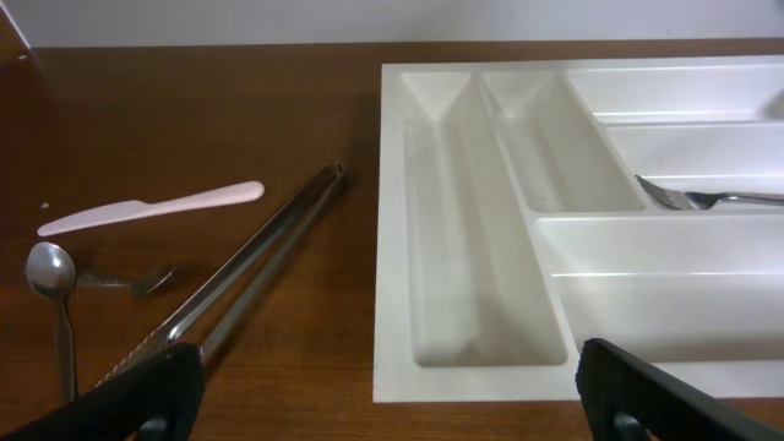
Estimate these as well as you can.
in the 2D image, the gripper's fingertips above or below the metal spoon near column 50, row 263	below
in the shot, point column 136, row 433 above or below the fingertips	below
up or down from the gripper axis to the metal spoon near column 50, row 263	down
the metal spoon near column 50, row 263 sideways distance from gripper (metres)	left by 0.23
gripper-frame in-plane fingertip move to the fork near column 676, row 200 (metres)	right by 0.23; down by 0.05
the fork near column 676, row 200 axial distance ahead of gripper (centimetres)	23
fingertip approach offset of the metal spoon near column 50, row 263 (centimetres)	16
